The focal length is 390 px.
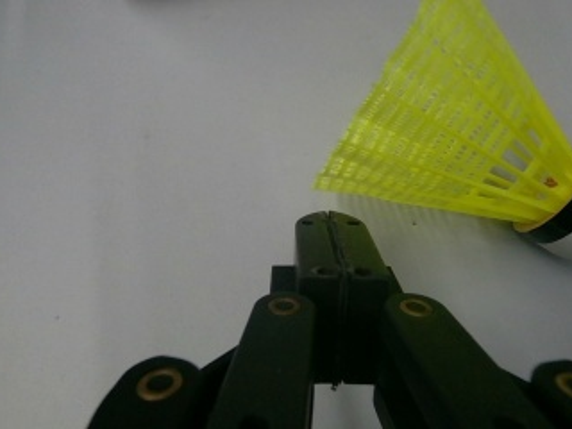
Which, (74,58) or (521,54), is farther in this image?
(74,58)

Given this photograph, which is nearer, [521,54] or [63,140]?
[521,54]

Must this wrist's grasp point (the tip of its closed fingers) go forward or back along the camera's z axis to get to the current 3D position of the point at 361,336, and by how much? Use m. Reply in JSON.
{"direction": "back", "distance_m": 0.038}

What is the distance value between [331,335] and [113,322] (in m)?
0.090

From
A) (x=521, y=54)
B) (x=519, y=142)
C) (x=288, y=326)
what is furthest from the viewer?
(x=521, y=54)

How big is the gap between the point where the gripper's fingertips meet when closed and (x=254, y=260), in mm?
28

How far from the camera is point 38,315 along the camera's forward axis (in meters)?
0.138

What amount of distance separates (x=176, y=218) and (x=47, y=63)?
0.104m

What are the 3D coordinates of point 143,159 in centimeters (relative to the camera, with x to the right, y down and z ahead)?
(-5.5, -2.1, 15.0)

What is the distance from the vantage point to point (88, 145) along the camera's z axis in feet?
0.514

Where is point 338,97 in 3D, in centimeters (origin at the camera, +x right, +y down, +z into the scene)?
(2.0, -4.3, 14.4)

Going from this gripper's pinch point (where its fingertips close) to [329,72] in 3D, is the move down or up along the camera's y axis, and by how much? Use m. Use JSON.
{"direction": "up", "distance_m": 0.061}

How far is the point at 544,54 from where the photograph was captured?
135mm

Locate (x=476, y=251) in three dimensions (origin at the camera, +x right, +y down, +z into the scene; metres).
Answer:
(0.059, 0.011, 0.119)

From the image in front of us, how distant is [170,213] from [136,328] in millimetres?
41

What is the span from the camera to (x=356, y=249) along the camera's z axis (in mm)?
84

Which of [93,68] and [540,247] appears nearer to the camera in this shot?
[540,247]

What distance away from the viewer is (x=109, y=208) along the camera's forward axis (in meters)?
0.146

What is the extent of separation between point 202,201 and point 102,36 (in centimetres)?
9.8

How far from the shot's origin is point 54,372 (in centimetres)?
13.0

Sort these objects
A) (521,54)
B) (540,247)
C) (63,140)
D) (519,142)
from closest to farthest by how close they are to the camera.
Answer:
1. (519,142)
2. (540,247)
3. (521,54)
4. (63,140)

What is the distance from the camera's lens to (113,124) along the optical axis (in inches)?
6.22

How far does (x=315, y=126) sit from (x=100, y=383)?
11.4cm

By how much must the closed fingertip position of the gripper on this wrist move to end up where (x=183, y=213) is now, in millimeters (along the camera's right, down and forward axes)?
(-46, -7, 28)

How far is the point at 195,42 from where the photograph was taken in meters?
0.164

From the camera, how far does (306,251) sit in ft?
0.273
